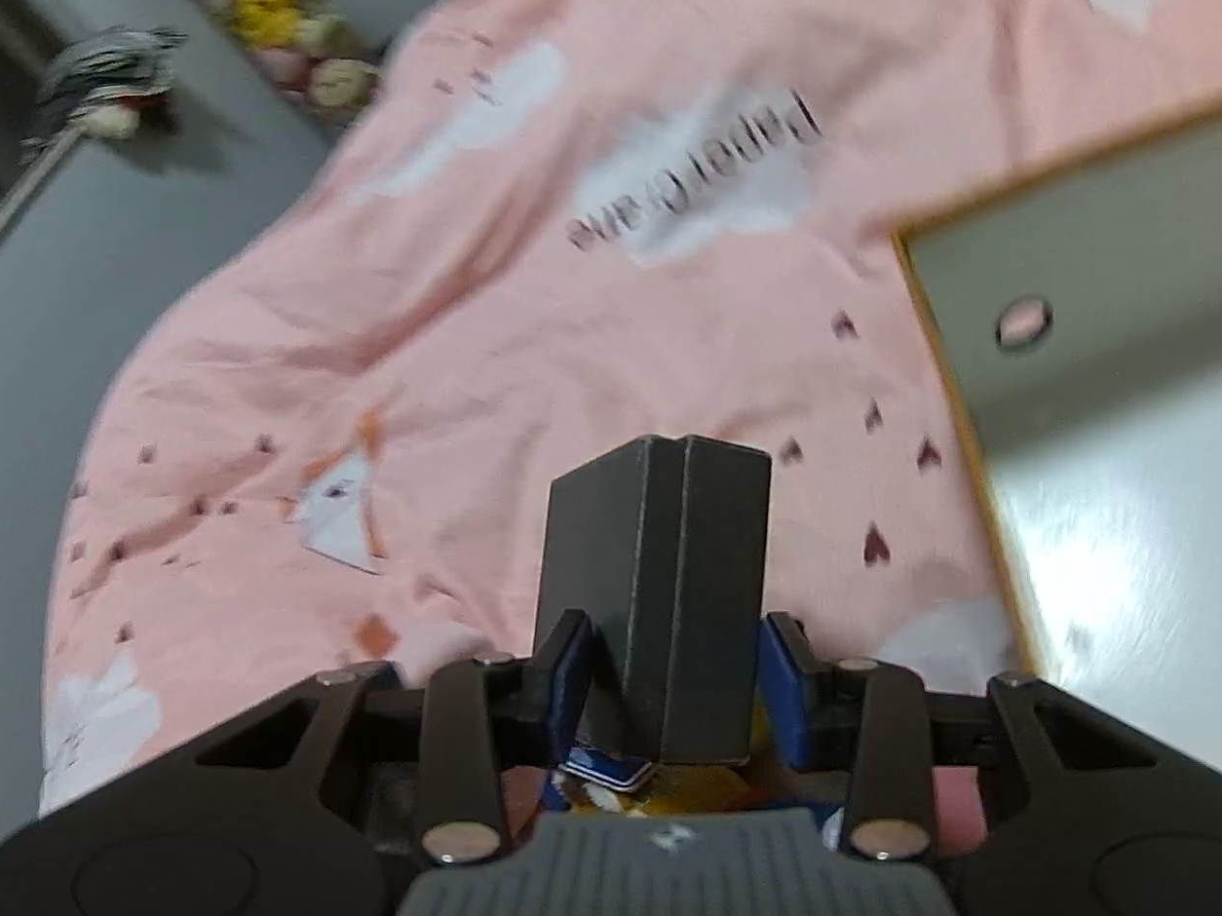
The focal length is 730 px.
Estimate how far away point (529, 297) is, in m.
0.445
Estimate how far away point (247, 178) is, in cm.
155.6
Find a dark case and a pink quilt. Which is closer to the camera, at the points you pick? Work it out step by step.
Dark case: at (657, 582), depth: about 12.6 cm
Pink quilt: at (593, 338), depth: about 40.1 cm
Comparison: 12.6 < 40.1
Closer: dark case
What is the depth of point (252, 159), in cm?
157.7
